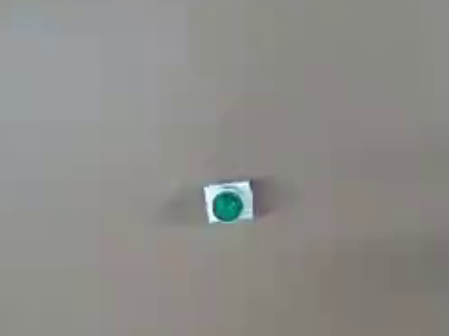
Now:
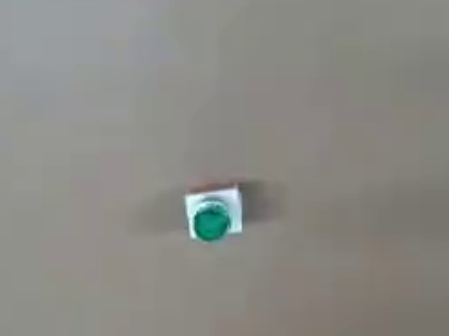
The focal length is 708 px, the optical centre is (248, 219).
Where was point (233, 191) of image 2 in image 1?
[245, 184]
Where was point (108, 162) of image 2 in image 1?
[137, 161]
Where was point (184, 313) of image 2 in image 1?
[200, 295]
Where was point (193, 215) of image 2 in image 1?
[211, 199]
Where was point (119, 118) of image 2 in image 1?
[148, 123]
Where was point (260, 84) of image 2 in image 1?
[269, 95]
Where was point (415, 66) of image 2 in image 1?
[400, 81]
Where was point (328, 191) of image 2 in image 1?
[326, 188]
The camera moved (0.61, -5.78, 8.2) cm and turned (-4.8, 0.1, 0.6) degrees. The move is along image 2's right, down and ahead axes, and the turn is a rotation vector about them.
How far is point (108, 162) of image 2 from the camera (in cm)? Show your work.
Same point in image 1: (137, 161)
Lens distortion: small
Without the rotation = (137, 161) rotated by (4.8, -0.1, -0.6) degrees = (134, 102)
Parallax in y = 102 - 162 = -60 px
Pixels from centre = 102 - 219 = -117 px
Depth = (focal length * move down - pixels from centre * move ahead) / parallax = (708 * (-5.78) - (-117) * 8.2) / (-60) = (-4092.24 - (-959.4)) / (-60) = -3132.84 / (-60) = 52.2 cm
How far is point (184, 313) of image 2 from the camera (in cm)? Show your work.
Same point in image 1: (200, 295)
Lens distortion: small
Without the rotation = (200, 295) rotated by (4.8, -0.1, -0.6) degrees = (200, 236)
Parallax in y = 236 - 313 = -77 px
Pixels from centre = 236 - 219 = 17 px
Depth = (focal length * move down - pixels from centre * move ahead) / parallax = (708 * (-5.78) - 17 * 8.2) / (-77) = (-4092.24 - 139.4) / (-77) = -4231.64 / (-77) = 55.0 cm
